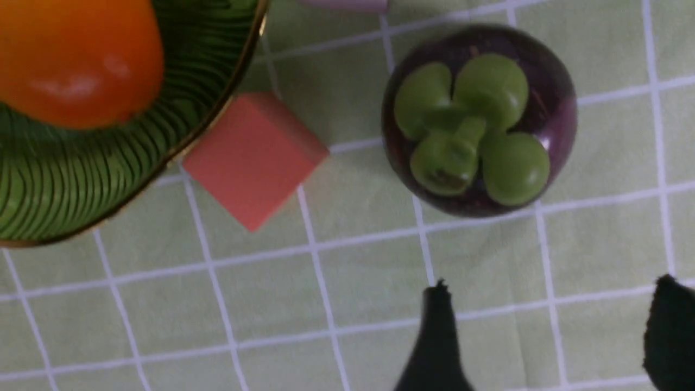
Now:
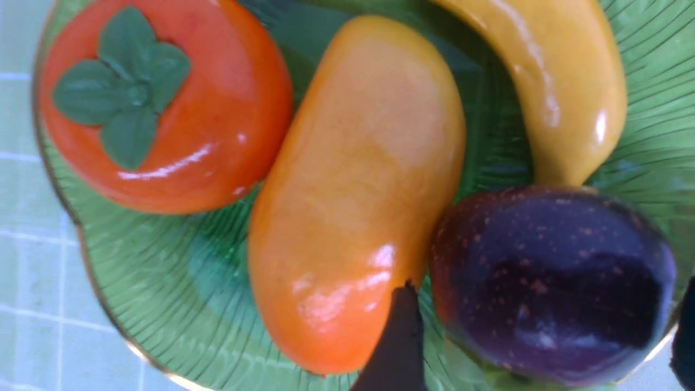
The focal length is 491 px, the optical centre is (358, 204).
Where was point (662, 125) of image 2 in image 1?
out of view
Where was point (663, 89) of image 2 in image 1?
out of view
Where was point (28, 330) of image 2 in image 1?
out of view
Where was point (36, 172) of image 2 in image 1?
out of view
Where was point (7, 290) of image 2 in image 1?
out of view
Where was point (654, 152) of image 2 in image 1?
out of view
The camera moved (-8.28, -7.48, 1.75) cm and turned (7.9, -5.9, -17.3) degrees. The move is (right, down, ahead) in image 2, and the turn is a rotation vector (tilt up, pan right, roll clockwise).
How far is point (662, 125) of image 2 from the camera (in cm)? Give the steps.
In image 1: out of view, so can't triangulate
Estimated depth ≈ 16.3 cm
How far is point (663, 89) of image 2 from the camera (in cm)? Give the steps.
In image 1: out of view, so can't triangulate
Estimated depth ≈ 16.2 cm
